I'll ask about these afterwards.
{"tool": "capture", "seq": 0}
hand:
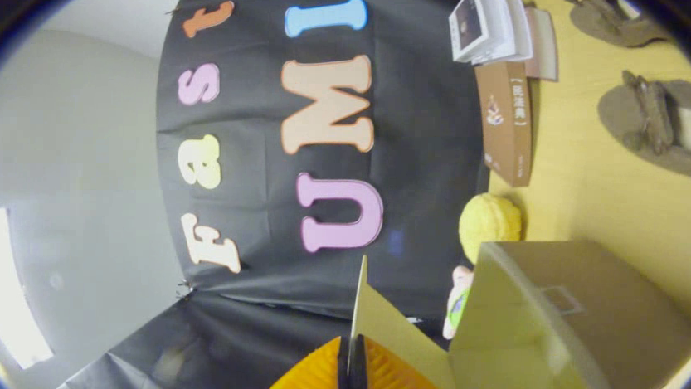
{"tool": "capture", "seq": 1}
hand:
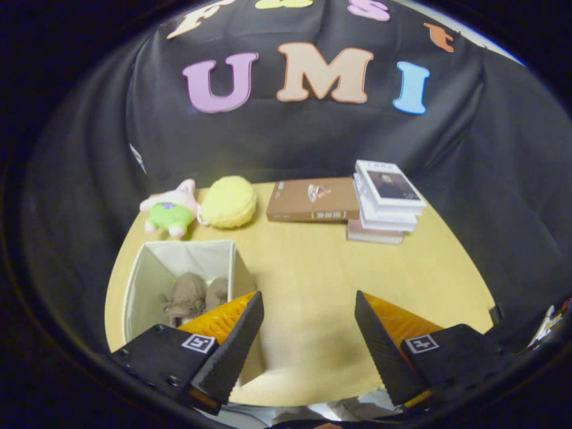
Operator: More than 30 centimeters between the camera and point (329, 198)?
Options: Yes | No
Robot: Yes
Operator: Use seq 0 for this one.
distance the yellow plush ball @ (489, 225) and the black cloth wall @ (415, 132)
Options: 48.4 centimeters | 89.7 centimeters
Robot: 48.4 centimeters
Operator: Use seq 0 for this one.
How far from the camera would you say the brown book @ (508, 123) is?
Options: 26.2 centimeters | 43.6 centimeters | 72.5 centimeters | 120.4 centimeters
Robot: 43.6 centimeters
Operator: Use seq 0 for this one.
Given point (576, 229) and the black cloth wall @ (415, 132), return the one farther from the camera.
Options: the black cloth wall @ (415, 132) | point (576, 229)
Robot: the black cloth wall @ (415, 132)
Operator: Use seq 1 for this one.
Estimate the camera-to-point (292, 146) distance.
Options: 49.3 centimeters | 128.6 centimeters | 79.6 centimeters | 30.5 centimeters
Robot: 79.6 centimeters
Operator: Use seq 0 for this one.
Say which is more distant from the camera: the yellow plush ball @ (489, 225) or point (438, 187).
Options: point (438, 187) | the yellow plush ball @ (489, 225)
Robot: point (438, 187)
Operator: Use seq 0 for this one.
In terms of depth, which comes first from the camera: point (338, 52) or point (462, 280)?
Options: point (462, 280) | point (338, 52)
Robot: point (462, 280)
